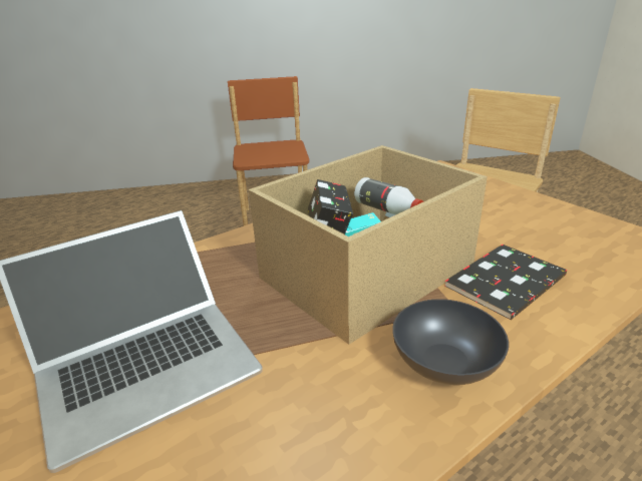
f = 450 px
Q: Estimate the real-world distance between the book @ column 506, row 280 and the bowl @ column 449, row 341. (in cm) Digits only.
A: 24.2
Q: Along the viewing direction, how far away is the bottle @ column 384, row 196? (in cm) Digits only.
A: 97.4
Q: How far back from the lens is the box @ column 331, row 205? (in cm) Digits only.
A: 87.9
